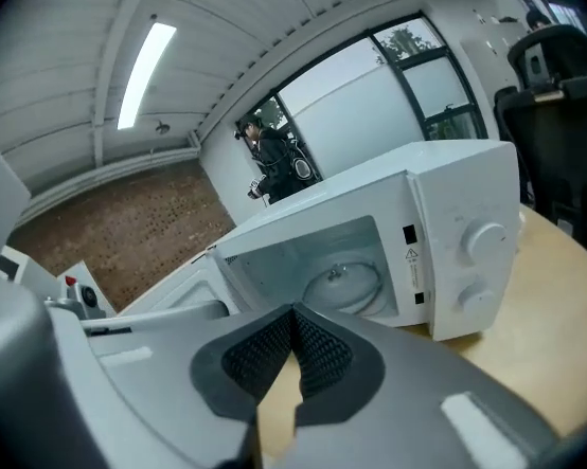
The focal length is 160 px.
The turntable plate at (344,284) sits 33.7 cm from the camera.
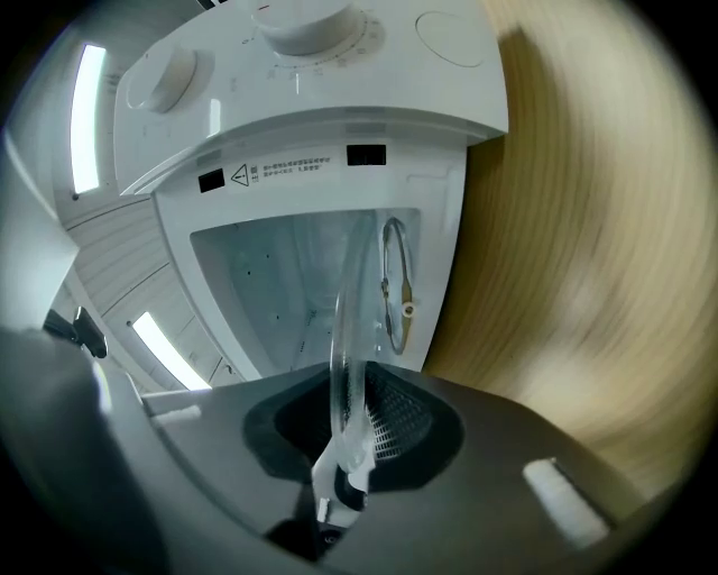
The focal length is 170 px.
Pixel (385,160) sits 8.3 cm from the camera.
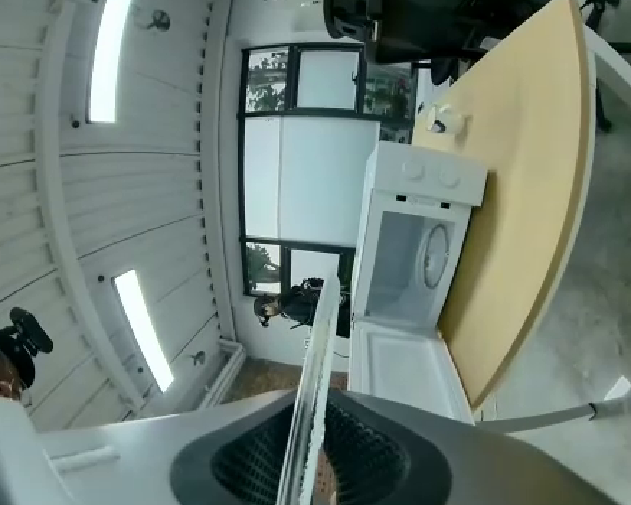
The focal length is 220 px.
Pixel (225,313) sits 316.8 cm from the camera.
